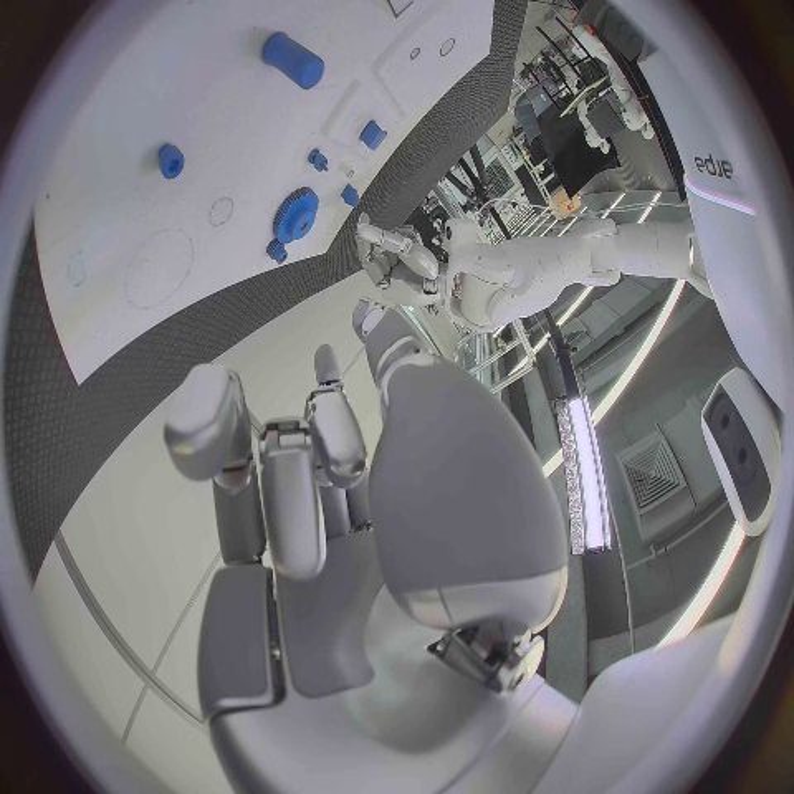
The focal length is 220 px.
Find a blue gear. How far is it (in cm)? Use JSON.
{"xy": [296, 214], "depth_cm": 21.0}
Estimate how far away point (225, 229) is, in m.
0.153
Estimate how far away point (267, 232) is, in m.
0.211
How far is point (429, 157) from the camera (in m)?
0.380
